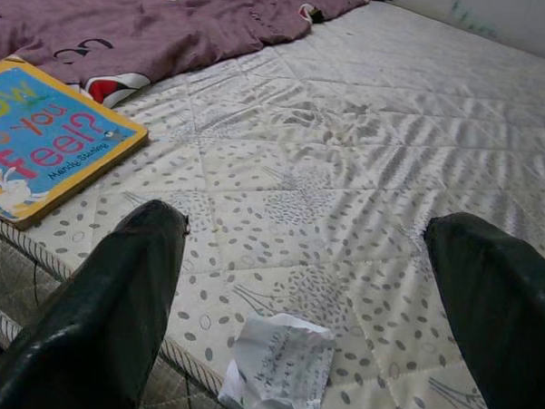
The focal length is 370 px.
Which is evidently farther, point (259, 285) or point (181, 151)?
point (181, 151)

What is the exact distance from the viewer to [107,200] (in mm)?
334

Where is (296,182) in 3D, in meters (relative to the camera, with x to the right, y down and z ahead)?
(0.027, -0.024, 0.406)

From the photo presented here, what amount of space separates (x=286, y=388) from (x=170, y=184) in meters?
0.22

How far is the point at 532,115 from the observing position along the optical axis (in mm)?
712

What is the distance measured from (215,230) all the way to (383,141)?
301mm

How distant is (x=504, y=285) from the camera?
2.65 inches

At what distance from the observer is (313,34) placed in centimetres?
81.3

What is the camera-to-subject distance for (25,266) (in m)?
0.28

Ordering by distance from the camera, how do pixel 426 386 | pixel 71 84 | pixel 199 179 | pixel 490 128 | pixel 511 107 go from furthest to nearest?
pixel 511 107
pixel 490 128
pixel 71 84
pixel 199 179
pixel 426 386

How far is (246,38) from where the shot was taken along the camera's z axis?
0.67m

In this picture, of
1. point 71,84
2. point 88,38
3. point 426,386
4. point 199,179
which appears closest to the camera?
point 426,386

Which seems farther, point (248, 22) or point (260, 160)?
point (248, 22)

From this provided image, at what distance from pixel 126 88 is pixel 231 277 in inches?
11.86

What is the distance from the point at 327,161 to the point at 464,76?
556mm

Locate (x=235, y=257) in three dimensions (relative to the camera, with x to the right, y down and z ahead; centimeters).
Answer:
(-3.1, 4.4, 31.0)

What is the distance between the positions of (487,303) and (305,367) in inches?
7.51

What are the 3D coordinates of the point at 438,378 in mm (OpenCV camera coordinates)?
(120, 126, 264)

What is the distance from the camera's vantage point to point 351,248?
344 mm

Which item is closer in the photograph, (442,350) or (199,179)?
(442,350)

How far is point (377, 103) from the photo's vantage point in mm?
606

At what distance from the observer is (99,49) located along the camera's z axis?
0.51m

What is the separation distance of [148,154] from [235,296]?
0.642ft
